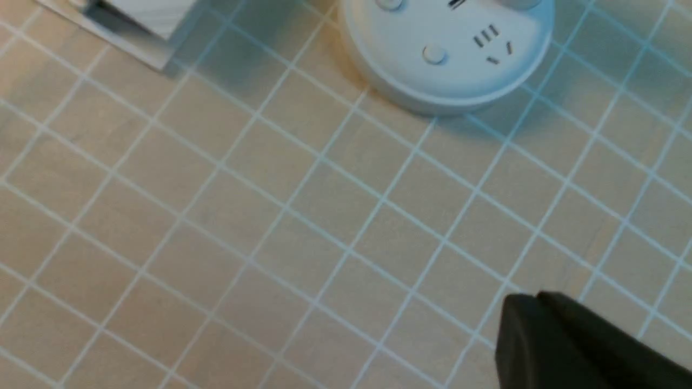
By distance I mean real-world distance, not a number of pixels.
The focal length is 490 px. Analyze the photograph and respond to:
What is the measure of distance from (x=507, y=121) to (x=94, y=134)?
0.843ft

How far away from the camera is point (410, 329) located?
1.007 feet

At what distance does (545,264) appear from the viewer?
0.320 meters

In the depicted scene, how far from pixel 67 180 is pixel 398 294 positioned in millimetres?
208

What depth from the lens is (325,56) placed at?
12.28 inches

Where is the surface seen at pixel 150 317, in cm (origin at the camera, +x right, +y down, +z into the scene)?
(-11.4, 6.9, 28.8)

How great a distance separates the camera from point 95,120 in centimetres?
29.0

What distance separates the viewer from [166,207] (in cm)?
29.2

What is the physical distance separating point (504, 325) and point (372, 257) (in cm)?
19.0

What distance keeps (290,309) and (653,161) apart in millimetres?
264

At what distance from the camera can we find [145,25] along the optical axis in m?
0.262

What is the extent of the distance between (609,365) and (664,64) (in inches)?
13.08

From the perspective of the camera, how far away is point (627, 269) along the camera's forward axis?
1.076 ft

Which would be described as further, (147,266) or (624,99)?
(624,99)

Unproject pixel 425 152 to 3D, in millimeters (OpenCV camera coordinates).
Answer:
(52, -31, 315)

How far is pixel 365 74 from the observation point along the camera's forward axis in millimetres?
305

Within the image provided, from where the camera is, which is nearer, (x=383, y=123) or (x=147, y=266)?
(x=147, y=266)

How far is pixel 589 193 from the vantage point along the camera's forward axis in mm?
328

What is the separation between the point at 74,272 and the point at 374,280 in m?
0.176

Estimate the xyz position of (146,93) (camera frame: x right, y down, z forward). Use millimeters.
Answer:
(-120, -64, 295)

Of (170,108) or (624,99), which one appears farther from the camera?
(624,99)
